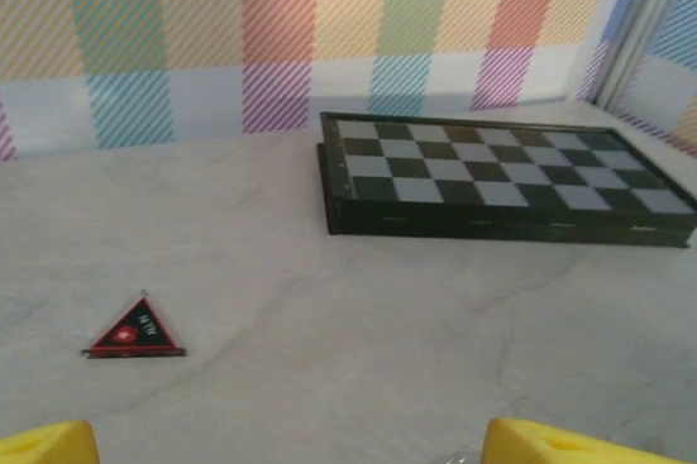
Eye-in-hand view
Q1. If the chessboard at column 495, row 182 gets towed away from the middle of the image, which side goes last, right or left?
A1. left

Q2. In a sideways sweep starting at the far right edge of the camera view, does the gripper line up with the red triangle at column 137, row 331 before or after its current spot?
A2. after

